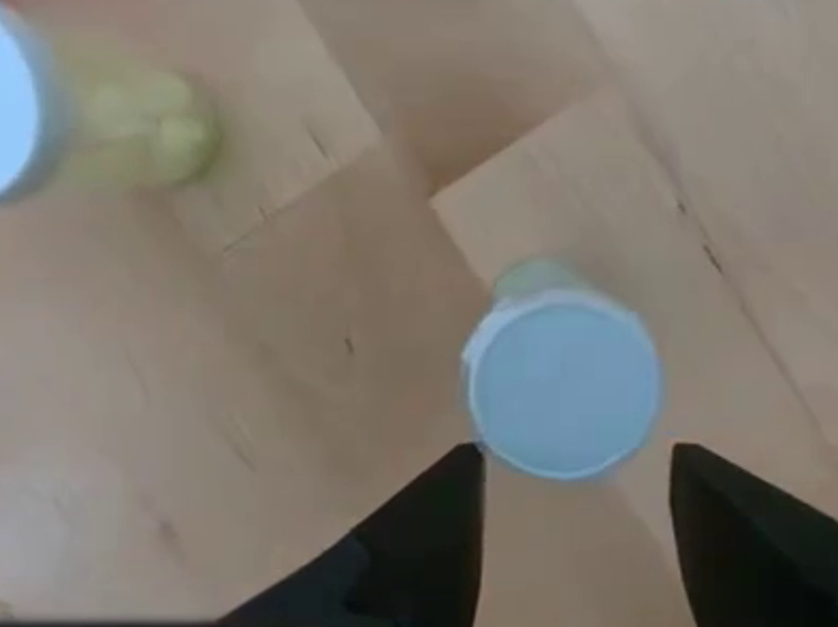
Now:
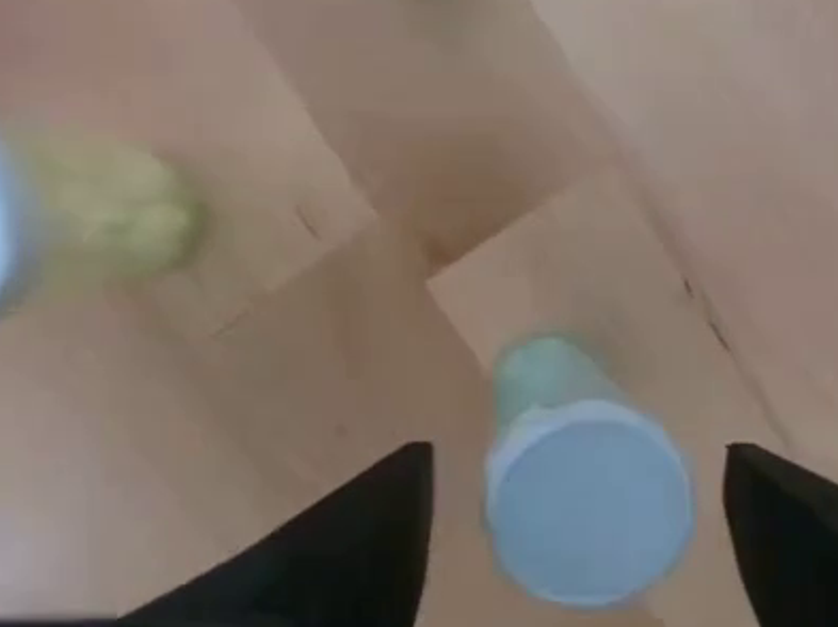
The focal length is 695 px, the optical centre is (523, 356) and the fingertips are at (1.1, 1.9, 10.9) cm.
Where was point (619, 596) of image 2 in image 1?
[595, 469]
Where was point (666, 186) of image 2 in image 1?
[661, 108]
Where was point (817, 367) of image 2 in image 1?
[810, 290]
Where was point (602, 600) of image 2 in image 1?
[579, 473]
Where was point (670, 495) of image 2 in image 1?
[638, 379]
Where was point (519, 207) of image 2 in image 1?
[519, 128]
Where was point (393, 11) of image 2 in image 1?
out of view
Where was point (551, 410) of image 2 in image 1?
[522, 298]
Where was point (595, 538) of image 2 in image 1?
[569, 416]
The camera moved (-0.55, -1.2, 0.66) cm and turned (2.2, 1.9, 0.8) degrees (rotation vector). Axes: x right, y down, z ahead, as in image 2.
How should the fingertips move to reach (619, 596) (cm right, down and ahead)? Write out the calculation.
Same point in image 1: (595, 469)
Lens distortion: small
Corrected for the turn = (595, 469) rotated by (-2.2, -1.9, -0.8) degrees = (574, 495)
Disparity in y = 495 − 596 = -101 px
Pixels from centre = 495 − 356 = 139 px
Depth = (focal length × move down − pixels from centre × move ahead) / disparity = (695 × (-1.2) − 139 × 0.66) / (-101) = (-834 − 91.74) / (-101) = -925.74 / (-101) = 9.2 cm
Right of the camera = (x − centre x) × depth / focal length = (619 − 523) × 9.2 / 695 = 1.3 cm
Down from the camera = (y − centre y) × depth / focal length = (596 − 356) × 9.2 / 695 = 3.2 cm
From the fingertips = (right, down, depth) − fingertips = (1.3, 3.2, 9.2) − (1.1, 1.9, 10.9) = (0.2, 1.3, -1.7) cm
Would closing now pinch that exact spot? yes
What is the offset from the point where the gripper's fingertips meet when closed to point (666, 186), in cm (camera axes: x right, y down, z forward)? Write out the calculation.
Same point in image 1: (661, 108)
Lens distortion: small
Corrected for the turn = (661, 108) rotated by (-2.2, -1.9, -0.8) degrees = (632, 137)
Disparity in y = 137 − 186 = -49 px
Pixels from centre = 137 − 356 = -219 px
Depth = (focal length × move down − pixels from centre × move ahead) / disparity = (695 × (-1.2) − (-219) × 0.66) / (-49) = (-834 − (-144.54)) / (-49) = -689.46 / (-49) = 14.1 cm
Right of the camera = (x − centre x) × depth / focal length = (666 − 523) × 14.1 / 695 = 2.9 cm
Down from the camera = (y − centre y) × depth / focal length = (186 − 356) × 14.1 / 695 = -3.4 cm
From the fingertips = (right, down, depth) − fingertips = (2.9, -3.4, 14.1) − (1.1, 1.9, 10.9) = (1.8, -5.3, 3.2) cm
Would closing now pinch that exact spot? no
